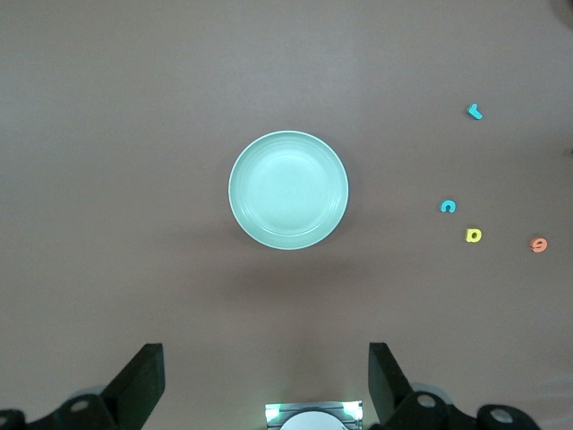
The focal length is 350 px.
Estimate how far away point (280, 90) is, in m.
0.557
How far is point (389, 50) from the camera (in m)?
0.544
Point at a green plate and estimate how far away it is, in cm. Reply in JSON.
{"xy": [289, 181], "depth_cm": 58.3}
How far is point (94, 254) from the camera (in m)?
0.617
